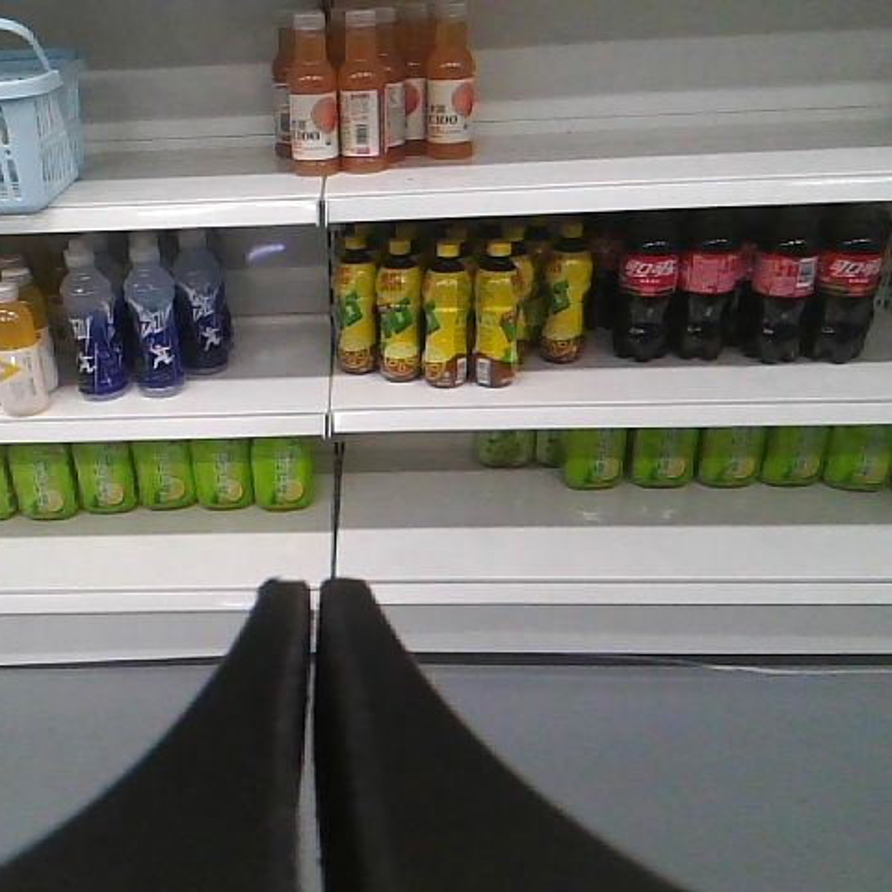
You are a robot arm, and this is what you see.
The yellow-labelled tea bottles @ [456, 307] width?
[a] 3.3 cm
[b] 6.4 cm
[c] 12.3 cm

b

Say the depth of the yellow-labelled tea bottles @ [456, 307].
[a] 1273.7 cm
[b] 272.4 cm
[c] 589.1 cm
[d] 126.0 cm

d

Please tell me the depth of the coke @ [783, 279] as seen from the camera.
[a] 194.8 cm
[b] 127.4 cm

b

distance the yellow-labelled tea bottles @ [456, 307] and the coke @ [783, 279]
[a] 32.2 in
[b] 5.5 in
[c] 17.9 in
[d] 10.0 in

c

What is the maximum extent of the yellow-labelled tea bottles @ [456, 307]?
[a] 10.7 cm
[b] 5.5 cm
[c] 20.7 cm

c

